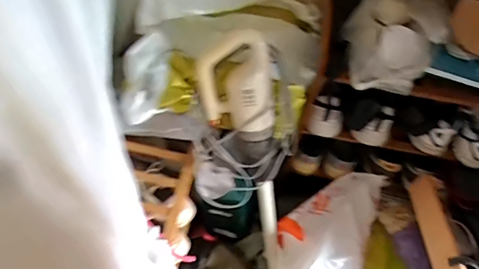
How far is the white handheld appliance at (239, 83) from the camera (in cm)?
83.4
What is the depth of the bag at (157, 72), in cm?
84.5
